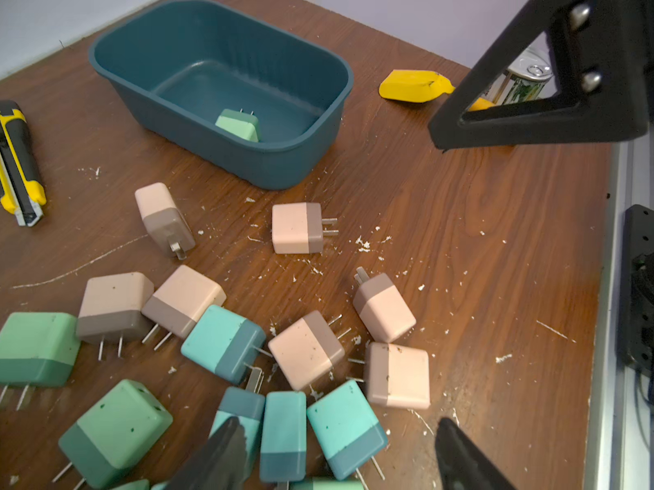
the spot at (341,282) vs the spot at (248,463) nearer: the spot at (248,463)
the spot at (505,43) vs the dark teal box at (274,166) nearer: the spot at (505,43)
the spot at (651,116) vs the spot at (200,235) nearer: the spot at (651,116)
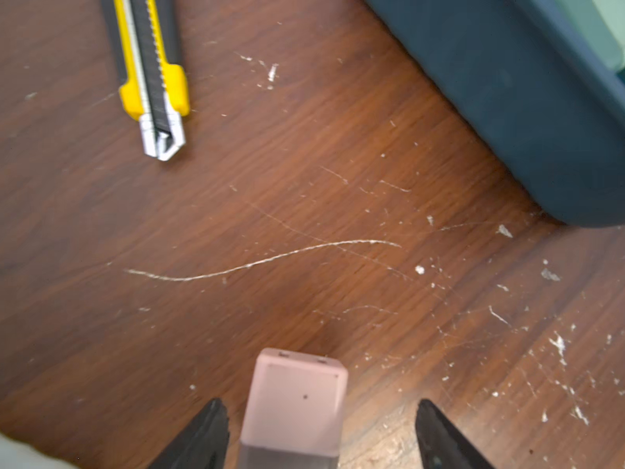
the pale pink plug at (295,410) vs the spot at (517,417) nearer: the pale pink plug at (295,410)
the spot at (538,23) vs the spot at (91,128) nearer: the spot at (538,23)
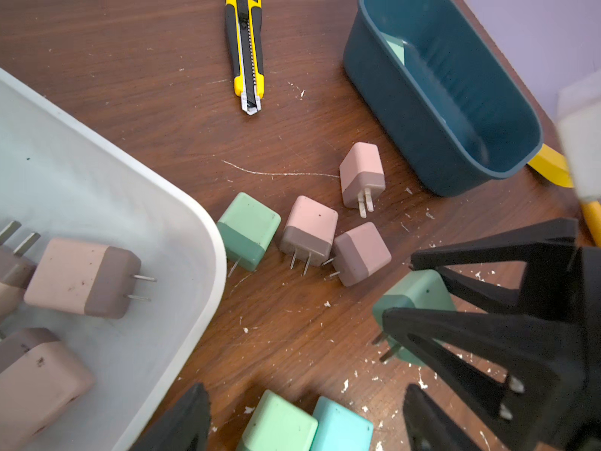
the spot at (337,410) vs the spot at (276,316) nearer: the spot at (337,410)
